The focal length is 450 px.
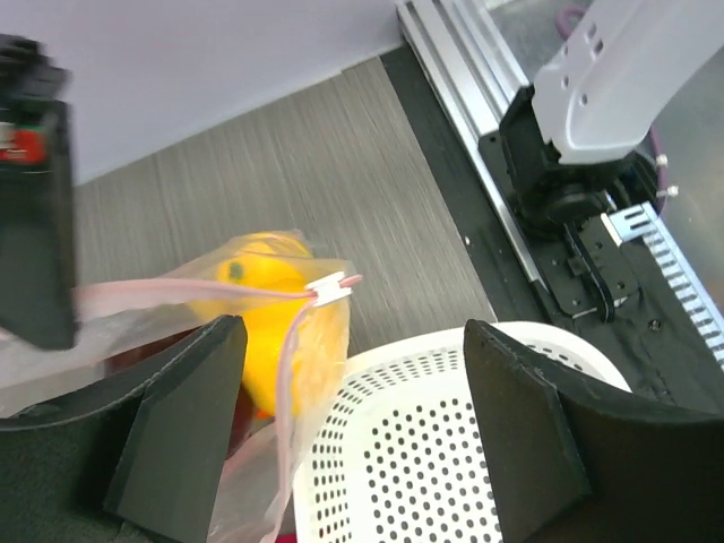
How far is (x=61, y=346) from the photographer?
0.538ft

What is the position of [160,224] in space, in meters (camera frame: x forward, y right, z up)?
(0.507, -0.233, 0.057)

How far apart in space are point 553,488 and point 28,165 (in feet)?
0.477

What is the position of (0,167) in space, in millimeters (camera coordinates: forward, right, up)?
(115, -95, 28)

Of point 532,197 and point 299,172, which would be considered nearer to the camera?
point 532,197

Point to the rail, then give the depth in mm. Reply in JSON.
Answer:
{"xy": [640, 216], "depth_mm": 405}

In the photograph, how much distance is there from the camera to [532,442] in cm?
9.1

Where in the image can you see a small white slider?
(328, 290)

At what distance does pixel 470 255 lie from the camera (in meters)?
0.435

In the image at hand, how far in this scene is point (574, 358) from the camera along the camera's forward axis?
1.018ft

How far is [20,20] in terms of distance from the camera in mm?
406

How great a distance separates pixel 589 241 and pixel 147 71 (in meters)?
0.494

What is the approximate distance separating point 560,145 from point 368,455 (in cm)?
29.0

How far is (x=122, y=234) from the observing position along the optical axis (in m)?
0.514

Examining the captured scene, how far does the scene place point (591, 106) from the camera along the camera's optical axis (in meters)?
0.243

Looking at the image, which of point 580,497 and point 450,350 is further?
point 450,350

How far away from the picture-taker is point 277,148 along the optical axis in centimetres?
50.6

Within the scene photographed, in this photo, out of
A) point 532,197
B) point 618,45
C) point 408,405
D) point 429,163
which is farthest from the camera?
point 429,163

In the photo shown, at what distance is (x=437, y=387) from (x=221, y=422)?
11.55 inches
